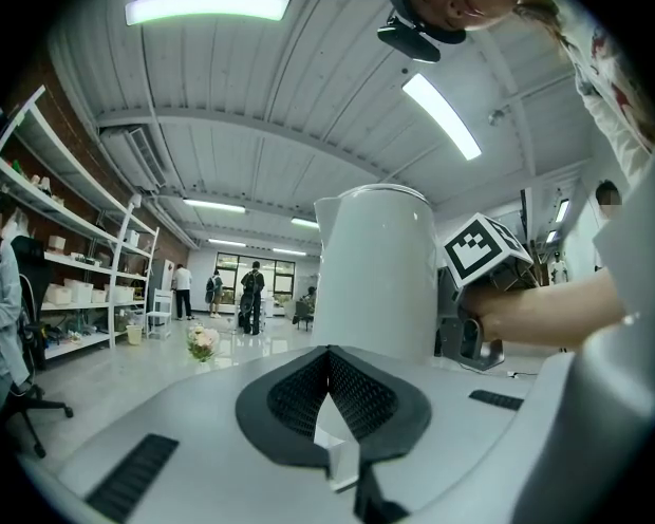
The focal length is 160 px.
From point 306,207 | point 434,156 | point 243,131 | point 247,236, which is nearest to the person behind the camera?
point 243,131

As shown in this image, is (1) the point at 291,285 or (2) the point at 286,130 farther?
(1) the point at 291,285

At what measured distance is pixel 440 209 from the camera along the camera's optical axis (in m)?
2.886

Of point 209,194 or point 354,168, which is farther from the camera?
point 209,194

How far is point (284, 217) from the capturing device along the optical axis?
11.494 ft

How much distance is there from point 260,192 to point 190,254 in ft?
13.825

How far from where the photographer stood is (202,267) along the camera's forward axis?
194.51 inches

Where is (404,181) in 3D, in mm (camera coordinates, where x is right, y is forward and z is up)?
(1297, 2434, 1396)

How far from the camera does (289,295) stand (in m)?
5.594

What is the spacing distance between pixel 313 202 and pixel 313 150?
1516 mm

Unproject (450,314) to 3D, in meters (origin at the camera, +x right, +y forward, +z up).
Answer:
(0.142, 0.152, -0.060)

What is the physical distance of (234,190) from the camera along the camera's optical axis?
2.831 meters

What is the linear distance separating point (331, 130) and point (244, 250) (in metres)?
4.912

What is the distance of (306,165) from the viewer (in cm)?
228.6

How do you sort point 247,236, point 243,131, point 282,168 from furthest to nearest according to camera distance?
point 247,236 → point 282,168 → point 243,131

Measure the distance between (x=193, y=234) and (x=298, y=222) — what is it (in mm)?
4172

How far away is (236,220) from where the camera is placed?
13.498ft

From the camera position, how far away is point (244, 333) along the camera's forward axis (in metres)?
3.449

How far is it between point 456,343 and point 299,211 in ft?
12.562

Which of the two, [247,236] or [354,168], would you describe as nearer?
[354,168]

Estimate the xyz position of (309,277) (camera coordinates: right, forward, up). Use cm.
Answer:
(-67.4, 580.0, -55.9)

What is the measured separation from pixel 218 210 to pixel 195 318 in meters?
3.367

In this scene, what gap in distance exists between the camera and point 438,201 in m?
2.798
